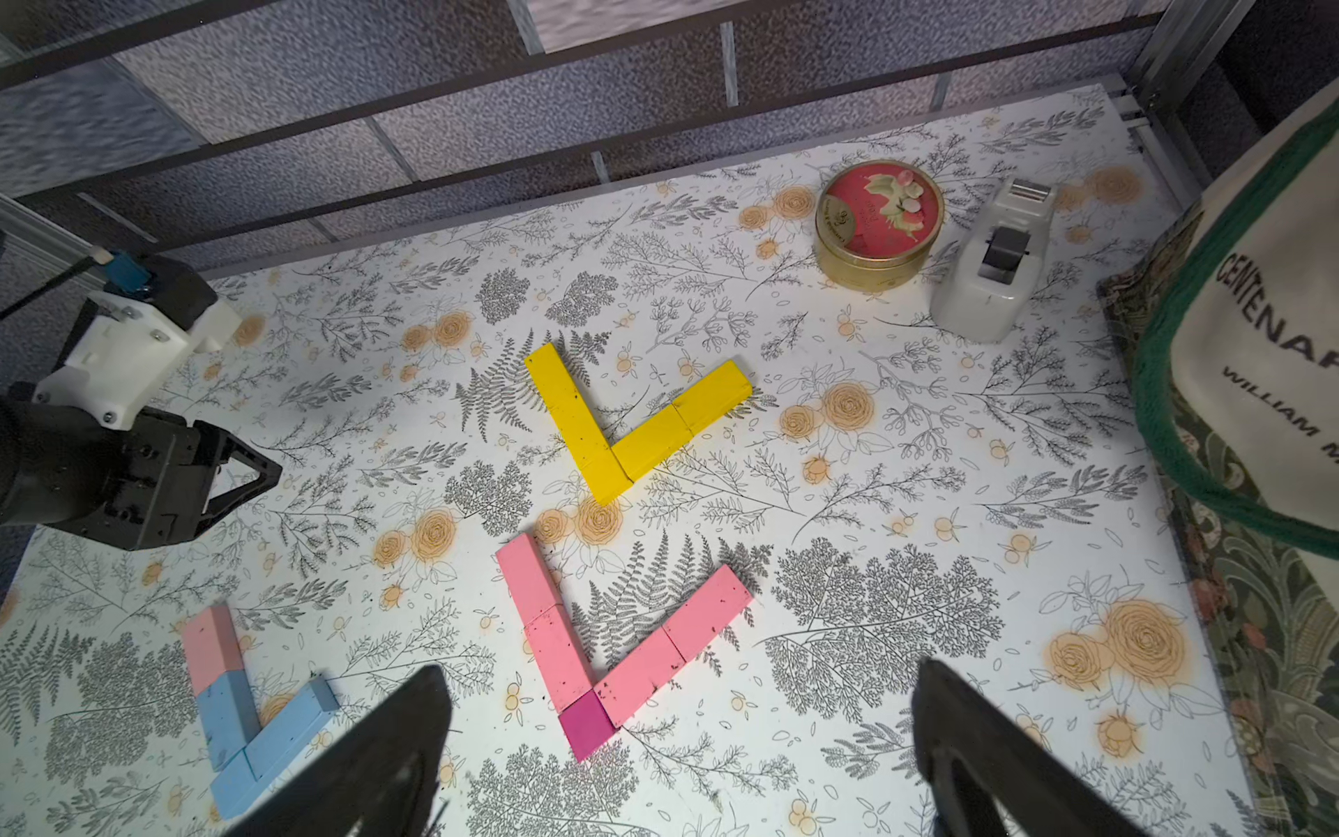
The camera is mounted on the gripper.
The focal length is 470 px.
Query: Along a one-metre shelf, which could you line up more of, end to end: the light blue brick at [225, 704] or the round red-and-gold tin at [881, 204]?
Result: the light blue brick
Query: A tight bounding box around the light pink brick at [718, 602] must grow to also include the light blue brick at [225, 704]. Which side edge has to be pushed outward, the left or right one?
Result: left
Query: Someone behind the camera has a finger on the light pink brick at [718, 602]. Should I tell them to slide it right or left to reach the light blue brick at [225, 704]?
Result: left
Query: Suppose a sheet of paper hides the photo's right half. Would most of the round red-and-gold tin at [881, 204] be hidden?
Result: yes
